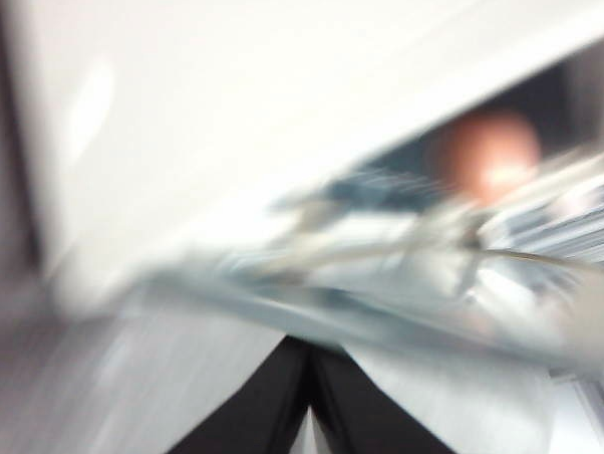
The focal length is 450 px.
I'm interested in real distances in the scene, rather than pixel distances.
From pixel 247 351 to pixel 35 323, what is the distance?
11.2 cm

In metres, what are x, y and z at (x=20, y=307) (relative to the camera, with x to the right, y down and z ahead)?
(-0.103, 0.030, 0.170)

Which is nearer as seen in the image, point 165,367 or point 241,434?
point 241,434

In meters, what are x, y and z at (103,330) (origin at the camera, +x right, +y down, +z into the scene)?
(-0.082, 0.043, 0.192)

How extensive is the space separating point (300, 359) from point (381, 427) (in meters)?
0.031

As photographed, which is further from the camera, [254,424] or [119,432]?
[119,432]

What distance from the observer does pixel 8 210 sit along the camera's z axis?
0.178 m

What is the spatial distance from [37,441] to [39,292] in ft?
0.173

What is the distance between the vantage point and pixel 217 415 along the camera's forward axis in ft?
0.261

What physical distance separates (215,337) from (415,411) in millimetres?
232

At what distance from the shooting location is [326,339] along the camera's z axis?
0.107 m

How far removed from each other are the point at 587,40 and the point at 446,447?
0.151 meters

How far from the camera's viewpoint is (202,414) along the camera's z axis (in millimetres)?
217

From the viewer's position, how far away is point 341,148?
0.166 meters

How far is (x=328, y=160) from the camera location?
0.166 meters

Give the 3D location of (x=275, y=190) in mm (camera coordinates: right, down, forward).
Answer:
(-10, -14, 171)

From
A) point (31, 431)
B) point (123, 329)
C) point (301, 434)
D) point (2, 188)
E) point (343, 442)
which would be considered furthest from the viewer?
point (123, 329)

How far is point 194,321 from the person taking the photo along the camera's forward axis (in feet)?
0.763

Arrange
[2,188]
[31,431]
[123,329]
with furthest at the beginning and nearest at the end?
[123,329]
[2,188]
[31,431]

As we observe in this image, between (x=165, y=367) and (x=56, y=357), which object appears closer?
(x=56, y=357)

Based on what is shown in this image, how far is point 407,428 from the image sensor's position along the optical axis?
0.071m

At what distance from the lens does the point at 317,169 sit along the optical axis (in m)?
0.167

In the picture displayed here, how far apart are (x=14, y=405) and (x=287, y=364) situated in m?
0.117
